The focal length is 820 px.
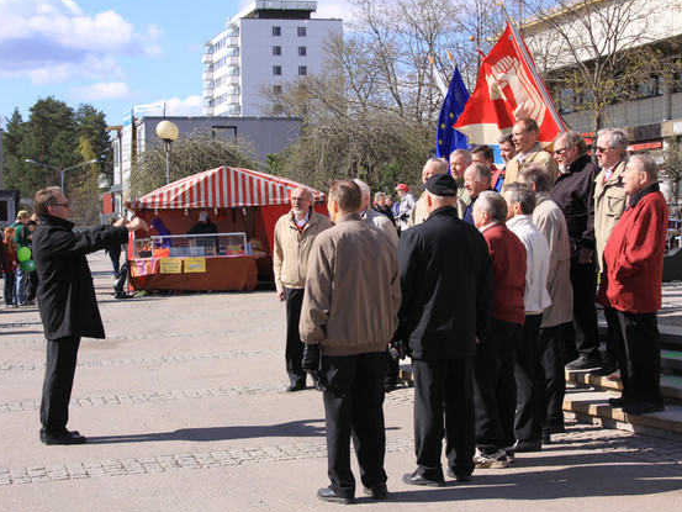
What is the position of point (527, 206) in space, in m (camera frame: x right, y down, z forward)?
(1.38, -0.37, 6.08)

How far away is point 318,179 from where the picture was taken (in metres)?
28.4

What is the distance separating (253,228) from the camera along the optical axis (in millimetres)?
22138

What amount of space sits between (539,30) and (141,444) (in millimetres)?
22376

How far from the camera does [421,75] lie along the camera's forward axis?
30749mm

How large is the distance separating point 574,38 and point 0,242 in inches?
709

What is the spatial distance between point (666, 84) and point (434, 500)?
102 ft

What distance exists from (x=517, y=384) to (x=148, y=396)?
3935 millimetres

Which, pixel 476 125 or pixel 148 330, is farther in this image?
pixel 148 330

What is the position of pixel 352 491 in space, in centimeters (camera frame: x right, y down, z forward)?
(7, 146, 507)

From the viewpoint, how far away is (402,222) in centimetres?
1660

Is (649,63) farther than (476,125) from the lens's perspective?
Yes

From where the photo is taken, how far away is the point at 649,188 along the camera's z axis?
20.7 ft

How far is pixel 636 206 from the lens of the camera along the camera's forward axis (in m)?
6.28

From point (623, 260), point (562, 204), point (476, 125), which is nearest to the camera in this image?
point (623, 260)

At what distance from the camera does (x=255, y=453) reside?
6215 millimetres

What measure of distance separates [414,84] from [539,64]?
16.8 ft

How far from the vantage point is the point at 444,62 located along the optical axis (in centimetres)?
2950

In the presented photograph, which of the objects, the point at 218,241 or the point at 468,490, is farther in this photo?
the point at 218,241

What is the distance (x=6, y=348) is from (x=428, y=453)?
858 cm

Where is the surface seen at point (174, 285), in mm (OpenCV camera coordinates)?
(-4038, 718, 19781)

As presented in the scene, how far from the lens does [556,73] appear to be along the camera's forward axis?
2656 centimetres

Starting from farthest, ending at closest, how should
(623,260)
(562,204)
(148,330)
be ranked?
(148,330) → (562,204) → (623,260)
